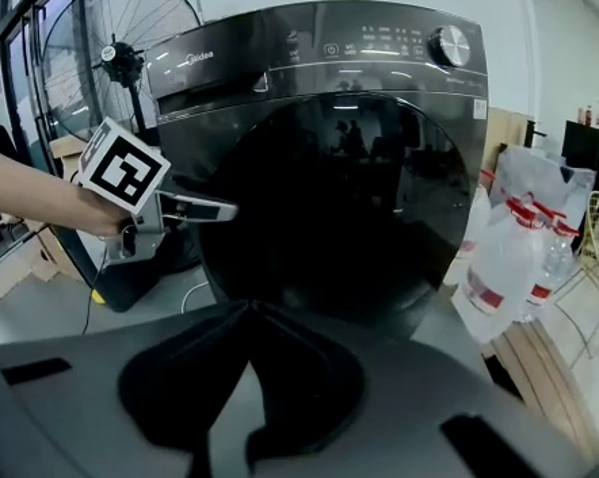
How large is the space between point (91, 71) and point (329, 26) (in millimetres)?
1998

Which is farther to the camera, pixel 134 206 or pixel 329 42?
pixel 329 42

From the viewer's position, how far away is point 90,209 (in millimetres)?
150

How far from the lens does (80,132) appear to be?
647mm

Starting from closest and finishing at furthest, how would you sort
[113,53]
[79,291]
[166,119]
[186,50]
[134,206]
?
[134,206] < [186,50] < [166,119] < [113,53] < [79,291]

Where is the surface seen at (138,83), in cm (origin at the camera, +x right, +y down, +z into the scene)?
(-70.7, -70.2, 57.5)

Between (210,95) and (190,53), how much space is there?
76mm

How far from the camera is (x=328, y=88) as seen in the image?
24.1 cm

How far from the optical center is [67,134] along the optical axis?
0.988 meters

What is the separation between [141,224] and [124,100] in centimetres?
168.7

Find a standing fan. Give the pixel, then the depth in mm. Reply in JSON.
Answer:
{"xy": [113, 60], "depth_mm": 413}

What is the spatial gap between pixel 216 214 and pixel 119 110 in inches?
67.89

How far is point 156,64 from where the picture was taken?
19.8 cm

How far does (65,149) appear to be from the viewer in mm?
675

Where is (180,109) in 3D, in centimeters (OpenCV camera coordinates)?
(-18.1, -20.4, 24.5)

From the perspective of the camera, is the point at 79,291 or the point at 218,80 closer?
the point at 218,80

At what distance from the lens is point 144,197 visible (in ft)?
0.531

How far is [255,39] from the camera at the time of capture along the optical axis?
195mm
